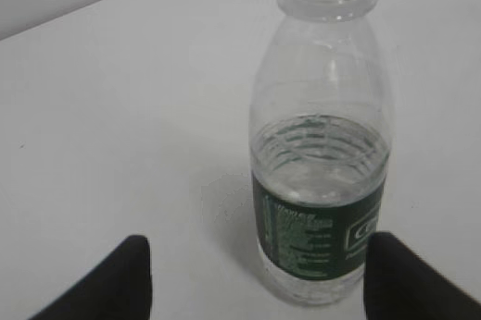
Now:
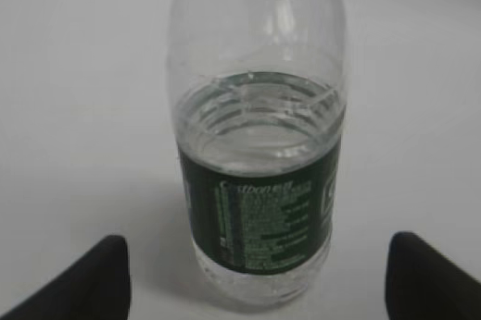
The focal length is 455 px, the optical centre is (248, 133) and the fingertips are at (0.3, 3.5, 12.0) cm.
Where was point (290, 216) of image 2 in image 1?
[313, 240]
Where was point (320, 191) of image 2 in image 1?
[342, 231]
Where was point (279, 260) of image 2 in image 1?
[303, 269]
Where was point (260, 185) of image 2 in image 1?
[290, 208]
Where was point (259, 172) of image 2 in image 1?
[292, 200]
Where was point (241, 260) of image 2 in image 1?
[276, 257]
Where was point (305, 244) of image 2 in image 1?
[326, 266]
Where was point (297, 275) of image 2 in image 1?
[320, 287]
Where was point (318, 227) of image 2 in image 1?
[342, 258]
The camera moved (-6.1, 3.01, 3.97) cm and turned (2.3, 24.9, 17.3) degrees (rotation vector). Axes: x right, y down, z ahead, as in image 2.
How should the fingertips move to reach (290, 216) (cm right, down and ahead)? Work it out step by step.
Same point in image 1: (313, 240)
Lens distortion: small
Without the rotation = (313, 240) rotated by (-2.3, -24.9, -17.3) degrees = (147, 267)
Disparity in x = 147 − 290 = -143 px
Pixels from centre = 147 − 248 = -101 px
Depth = (focal length × move right − pixels from centre × move ahead) ÷ disparity = (455 × (-6.1) − (-101) × 3.97) ÷ (-143) = (-2775.5 − (-400.97)) ÷ (-143) = -2374.53 ÷ (-143) = 16.6 cm
Right of the camera = (x − centre x) × depth ÷ focal length = (290 − 248) × 16.6 ÷ 455 = 1.5 cm
Down from the camera = (y − centre y) × depth ÷ focal length = (216 − 133) × 16.6 ÷ 455 = 3.0 cm
Offset = (right, down, depth) − fingertips = (1.5, 3.0, 16.6) − (0.3, 3.5, 12.0) = (1.2, -0.5, 4.6) cm
Between the fingers? no
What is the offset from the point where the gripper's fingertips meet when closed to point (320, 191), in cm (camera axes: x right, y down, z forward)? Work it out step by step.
Same point in image 1: (342, 231)
Lens distortion: small
Without the rotation = (342, 231) rotated by (-2.3, -24.9, -17.3) degrees = (172, 247)
Disparity in x = 172 − 320 = -148 px
Pixels from centre = 172 − 248 = -76 px
Depth = (focal length × move right − pixels from centre × move ahead) ÷ disparity = (455 × (-6.1) − (-76) × 3.97) ÷ (-148) = (-2775.5 − (-301.72)) ÷ (-148) = -2473.78 ÷ (-148) = 16.7 cm
Right of the camera = (x − centre x) × depth ÷ focal length = (320 − 248) × 16.7 ÷ 455 = 2.6 cm
Down from the camera = (y − centre y) × depth ÷ focal length = (191 − 133) × 16.7 ÷ 455 = 2.1 cm
Offset = (right, down, depth) − fingertips = (2.6, 2.1, 16.7) − (0.3, 3.5, 12.0) = (2.3, -1.4, 4.7) cm
Between the fingers? no
